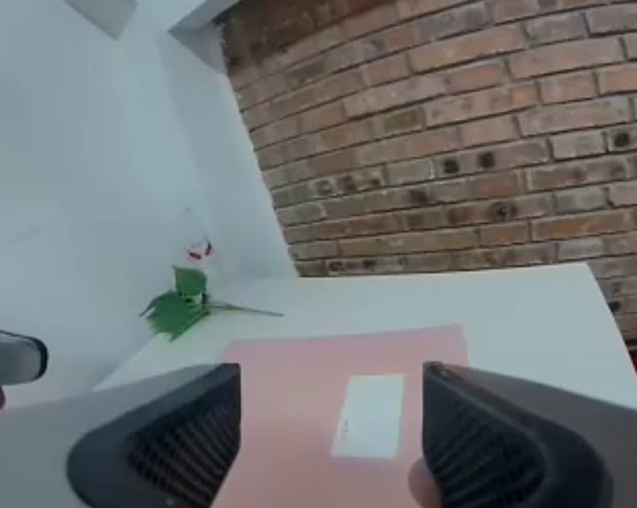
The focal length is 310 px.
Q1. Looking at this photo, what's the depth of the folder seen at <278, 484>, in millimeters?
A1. The camera is 222 millimeters from the folder seen at <278, 484>.

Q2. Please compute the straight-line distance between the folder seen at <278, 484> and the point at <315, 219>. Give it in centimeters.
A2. Straight line: 68.8 centimeters.

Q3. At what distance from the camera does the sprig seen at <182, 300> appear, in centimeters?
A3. 61.4 centimeters, roughly.

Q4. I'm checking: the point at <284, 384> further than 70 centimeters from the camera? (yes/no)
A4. no

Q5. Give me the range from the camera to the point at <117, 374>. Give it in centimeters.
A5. The camera is 53.6 centimeters from the point at <117, 374>.

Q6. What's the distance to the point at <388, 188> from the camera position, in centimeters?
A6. 71.2 centimeters, roughly.

